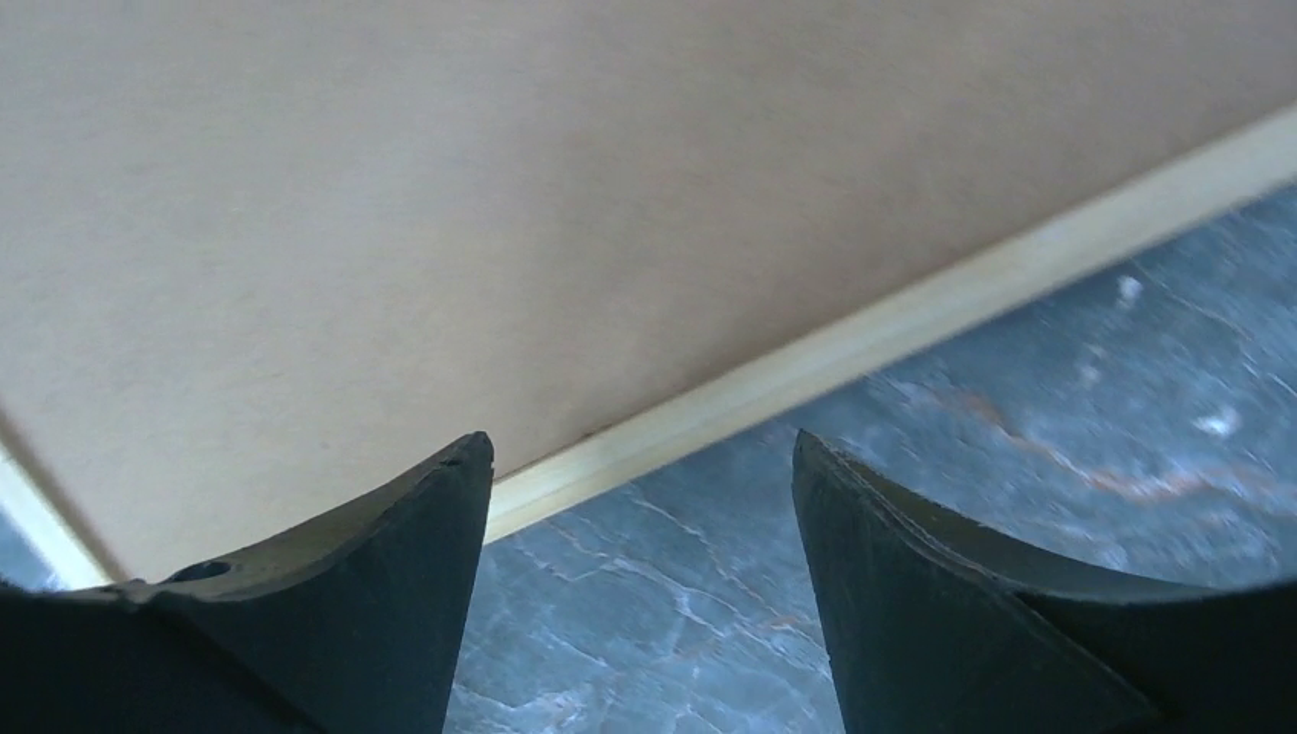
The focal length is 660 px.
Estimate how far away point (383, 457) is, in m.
0.204
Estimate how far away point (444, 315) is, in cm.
19.0
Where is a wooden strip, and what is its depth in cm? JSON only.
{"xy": [1204, 184], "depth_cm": 16.4}
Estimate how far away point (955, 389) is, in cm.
18.4
